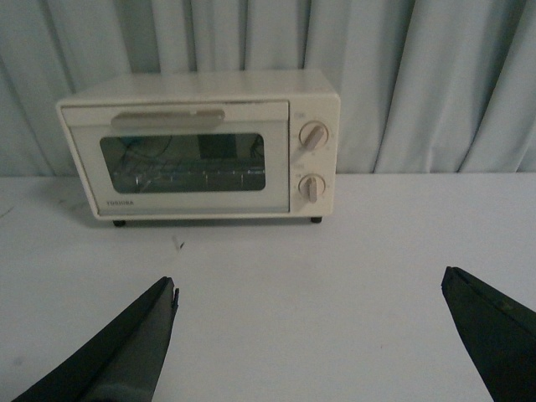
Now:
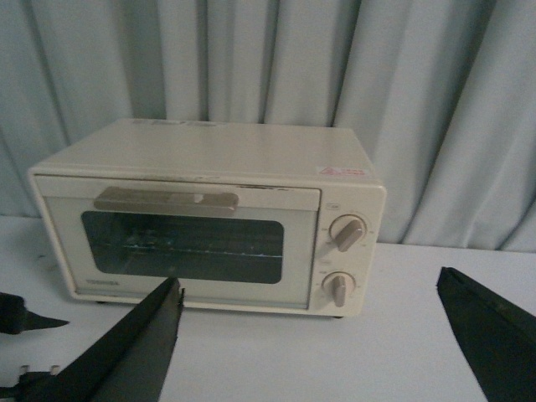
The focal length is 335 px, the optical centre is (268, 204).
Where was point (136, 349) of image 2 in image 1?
on the gripper
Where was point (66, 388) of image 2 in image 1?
on the gripper
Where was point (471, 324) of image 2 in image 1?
on the gripper
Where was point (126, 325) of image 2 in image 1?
on the gripper
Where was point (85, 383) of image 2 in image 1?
on the gripper
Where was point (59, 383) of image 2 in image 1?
on the gripper
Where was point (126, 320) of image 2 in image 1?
on the gripper
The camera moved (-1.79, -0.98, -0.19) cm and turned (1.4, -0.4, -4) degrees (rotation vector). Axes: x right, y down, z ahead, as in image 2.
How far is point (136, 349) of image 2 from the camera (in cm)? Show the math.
Match in image 1: it moves with the camera, so can't triangulate
Depth ≈ 7.2 cm
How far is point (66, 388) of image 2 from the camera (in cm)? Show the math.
Match in image 1: it moves with the camera, so can't triangulate
Depth ≈ 6.0 cm
